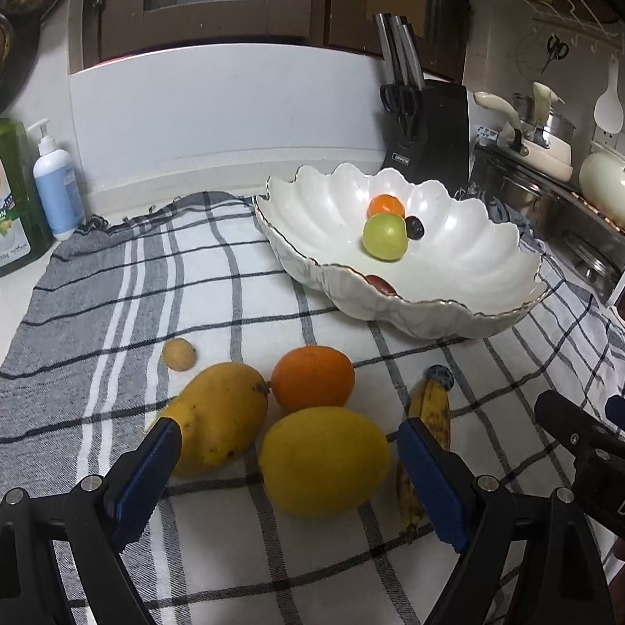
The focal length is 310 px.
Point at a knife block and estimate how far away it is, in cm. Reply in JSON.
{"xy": [430, 132], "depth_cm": 35.6}
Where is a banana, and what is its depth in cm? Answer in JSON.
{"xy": [435, 408], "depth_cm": 16.3}
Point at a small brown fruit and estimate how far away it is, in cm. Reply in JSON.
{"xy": [179, 353], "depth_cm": 19.5}
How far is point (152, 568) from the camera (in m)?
0.114
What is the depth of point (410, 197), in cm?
34.7
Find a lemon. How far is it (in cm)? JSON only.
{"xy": [324, 460], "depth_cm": 11.7}
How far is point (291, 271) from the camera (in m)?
0.232
